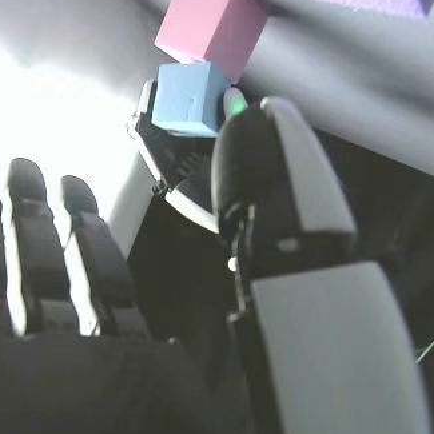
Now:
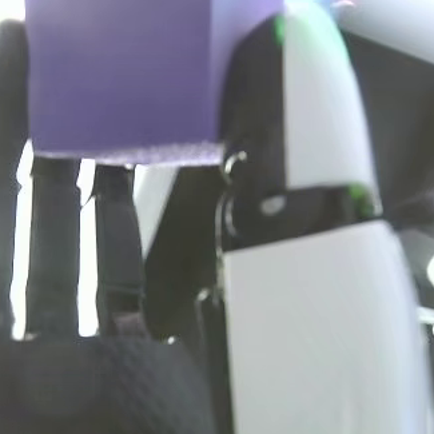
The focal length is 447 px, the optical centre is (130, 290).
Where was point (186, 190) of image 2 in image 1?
[149, 238]
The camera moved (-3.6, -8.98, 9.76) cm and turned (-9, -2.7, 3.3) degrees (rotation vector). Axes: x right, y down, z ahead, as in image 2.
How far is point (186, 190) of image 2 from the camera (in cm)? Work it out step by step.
Same point in image 1: (149, 238)
Lens distortion: small
With the camera's turn undone = (149, 238) rotated by (9, 2.7, -3.3) degrees = (166, 163)
Shift in y = 163 − 190 = -27 px
Pixels from centre = 163 − 290 = -127 px
Depth = (focal length × move down − pixels from centre × move ahead) / shift = (447 × (-8.98) − (-127) × 9.76) / (-27) = (-4014.06 − (-1239.52)) / (-27) = -2774.54 / (-27) = 102.8 cm
